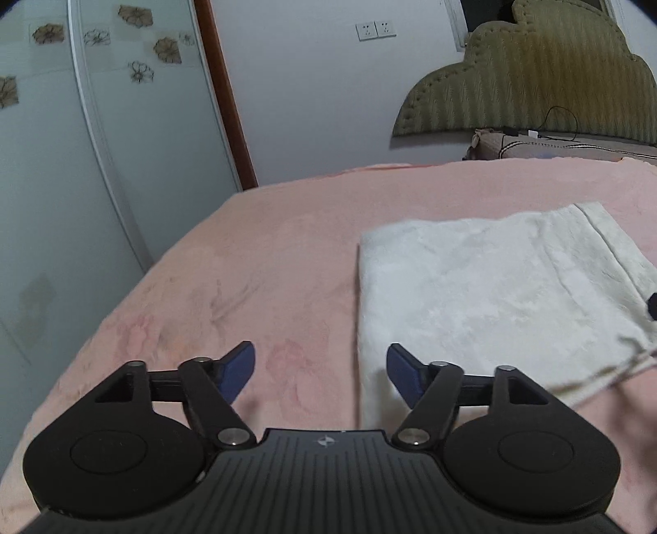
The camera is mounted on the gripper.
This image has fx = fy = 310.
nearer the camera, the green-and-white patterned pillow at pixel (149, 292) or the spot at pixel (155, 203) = No green-and-white patterned pillow in view.
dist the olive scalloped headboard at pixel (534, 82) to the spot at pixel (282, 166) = 1.348 meters.
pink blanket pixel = (288, 246)
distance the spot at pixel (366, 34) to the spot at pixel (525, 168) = 1.057 meters.
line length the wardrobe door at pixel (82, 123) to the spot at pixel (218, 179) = 0.774 meters.
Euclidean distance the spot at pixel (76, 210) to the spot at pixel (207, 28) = 1.190 meters.
